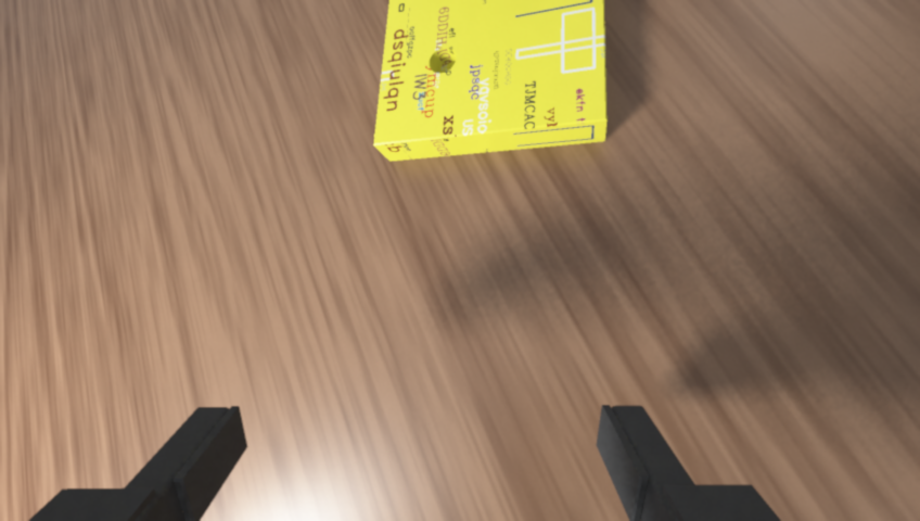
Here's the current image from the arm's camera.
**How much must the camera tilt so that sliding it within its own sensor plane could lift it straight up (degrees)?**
69

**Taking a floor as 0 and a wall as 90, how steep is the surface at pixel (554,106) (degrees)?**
0

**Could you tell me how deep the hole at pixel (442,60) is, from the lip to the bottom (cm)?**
0.9

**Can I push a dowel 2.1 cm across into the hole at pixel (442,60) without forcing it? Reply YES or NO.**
NO.

